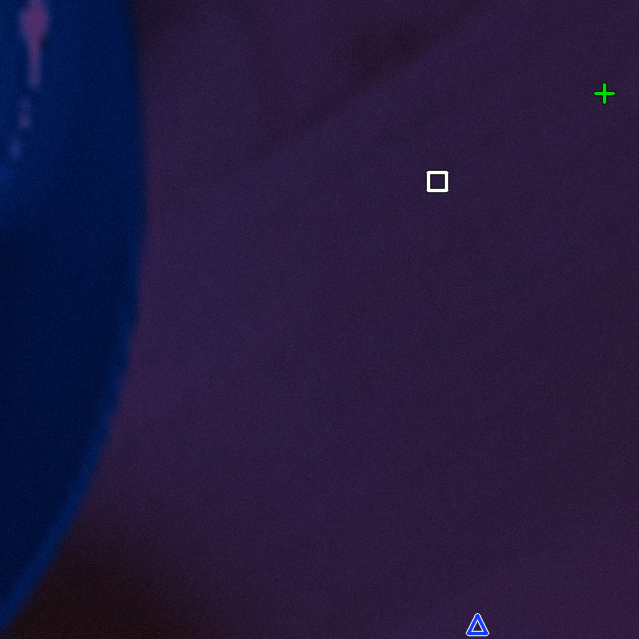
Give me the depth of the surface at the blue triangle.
0.215 m
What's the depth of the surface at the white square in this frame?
0.182 m
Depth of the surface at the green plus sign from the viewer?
0.178 m
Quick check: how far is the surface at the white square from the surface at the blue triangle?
0.065 m
